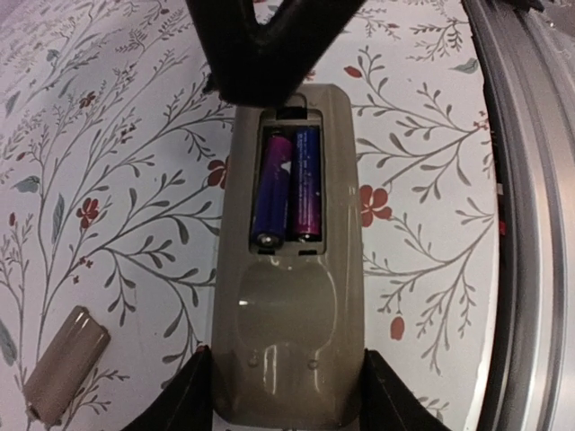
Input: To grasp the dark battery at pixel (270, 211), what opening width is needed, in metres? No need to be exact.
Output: About 0.01 m
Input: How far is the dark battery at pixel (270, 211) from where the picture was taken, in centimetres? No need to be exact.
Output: About 9 cm
